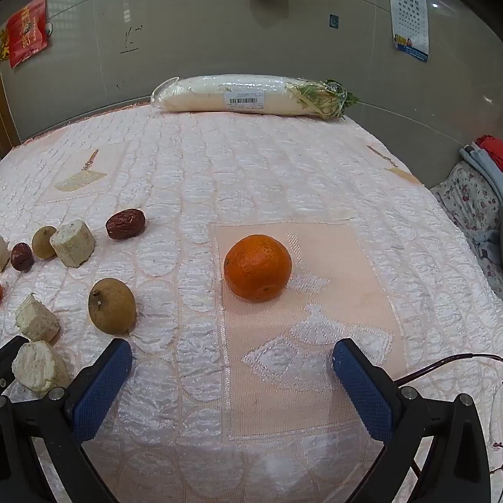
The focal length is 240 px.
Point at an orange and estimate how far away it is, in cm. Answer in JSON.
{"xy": [258, 267], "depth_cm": 10.9}
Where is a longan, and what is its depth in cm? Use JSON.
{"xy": [112, 305], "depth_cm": 10.5}
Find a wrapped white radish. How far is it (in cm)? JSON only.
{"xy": [249, 96], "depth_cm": 28.4}
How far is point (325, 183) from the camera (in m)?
0.196
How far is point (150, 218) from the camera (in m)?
0.172
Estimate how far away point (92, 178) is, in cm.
21.7
